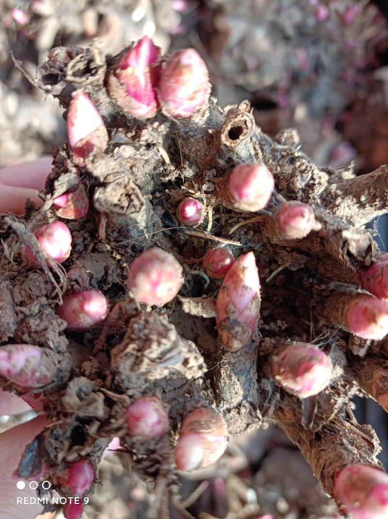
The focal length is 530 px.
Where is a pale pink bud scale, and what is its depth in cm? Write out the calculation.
Position in the image: (238, 303)
Opposite edges: (231, 348), (246, 254)
Apparent size = √((246 - 231)² + (348 - 254)²) = 95 px
Physical size ≈ 2.7 cm
Depth = focal length × physical size / apparent size = 530 × 2.7 / 95 = 15.1 cm
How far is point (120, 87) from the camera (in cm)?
15.1
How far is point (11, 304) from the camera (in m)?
0.155
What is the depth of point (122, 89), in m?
0.152
